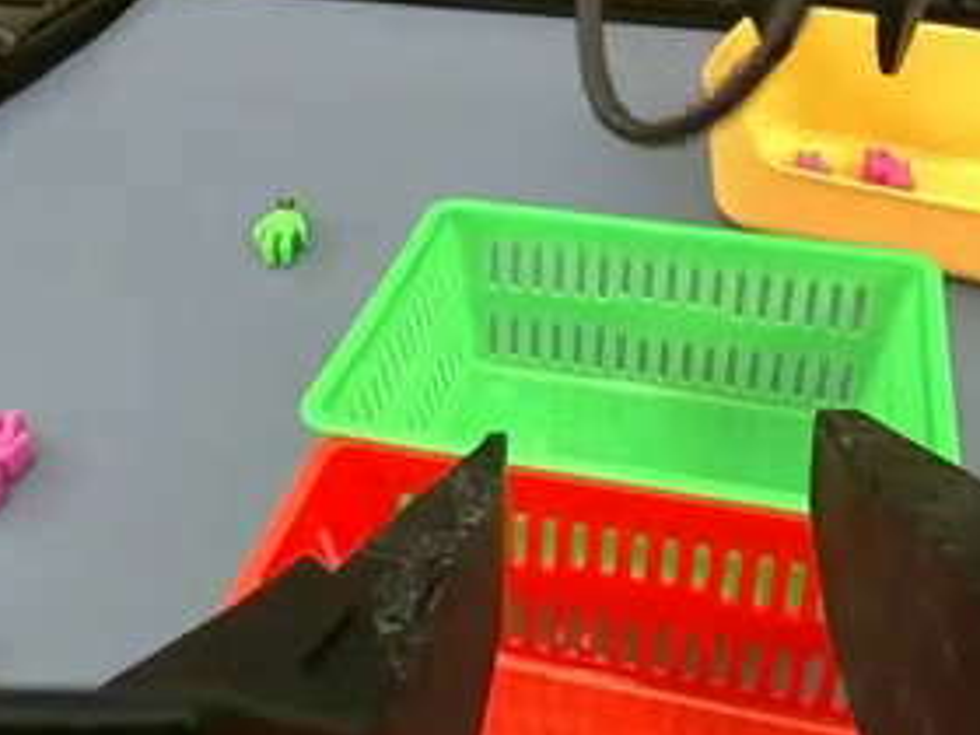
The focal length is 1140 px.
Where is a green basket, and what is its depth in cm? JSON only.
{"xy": [638, 341], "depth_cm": 35.9}
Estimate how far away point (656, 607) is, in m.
0.261
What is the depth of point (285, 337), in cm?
39.3
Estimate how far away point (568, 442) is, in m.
0.346
